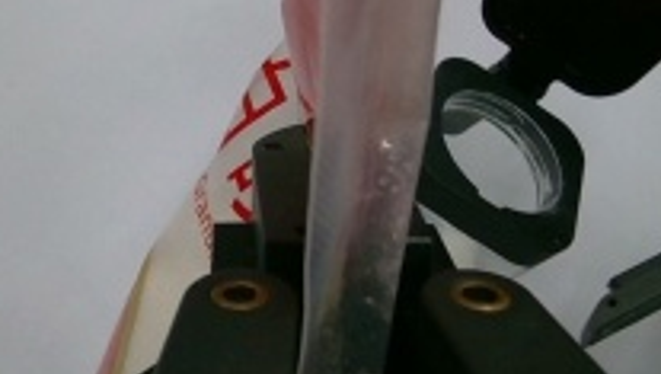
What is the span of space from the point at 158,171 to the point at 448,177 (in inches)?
4.88

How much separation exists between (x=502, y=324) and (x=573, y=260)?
1.113ft

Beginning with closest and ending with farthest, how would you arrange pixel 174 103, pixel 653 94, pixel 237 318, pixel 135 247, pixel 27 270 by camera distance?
1. pixel 237 318
2. pixel 27 270
3. pixel 135 247
4. pixel 174 103
5. pixel 653 94

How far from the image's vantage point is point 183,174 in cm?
30.2

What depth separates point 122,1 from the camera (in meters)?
0.335

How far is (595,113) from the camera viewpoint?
470 mm

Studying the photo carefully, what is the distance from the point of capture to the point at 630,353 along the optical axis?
1.242ft

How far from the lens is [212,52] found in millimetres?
346

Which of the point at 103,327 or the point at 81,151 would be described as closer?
the point at 103,327

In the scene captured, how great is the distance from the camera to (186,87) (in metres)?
0.328

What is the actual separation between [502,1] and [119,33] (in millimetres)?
174

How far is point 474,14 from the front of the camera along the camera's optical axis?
1.532 ft

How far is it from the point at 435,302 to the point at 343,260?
12mm

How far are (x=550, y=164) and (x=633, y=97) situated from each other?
0.242 m

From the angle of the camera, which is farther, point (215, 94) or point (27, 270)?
point (215, 94)

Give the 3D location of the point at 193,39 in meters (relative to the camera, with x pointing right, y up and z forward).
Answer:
(-0.070, 0.074, 0.345)

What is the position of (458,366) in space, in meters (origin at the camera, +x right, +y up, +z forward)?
(0.012, -0.017, 0.069)

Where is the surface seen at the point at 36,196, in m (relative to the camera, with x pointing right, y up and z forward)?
(-0.117, -0.004, 0.264)

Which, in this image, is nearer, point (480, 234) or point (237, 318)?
point (237, 318)

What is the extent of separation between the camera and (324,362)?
7.7cm

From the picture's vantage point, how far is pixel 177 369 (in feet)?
0.209

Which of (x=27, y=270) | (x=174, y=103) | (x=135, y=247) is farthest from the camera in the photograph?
(x=174, y=103)

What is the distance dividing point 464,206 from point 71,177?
0.156 m
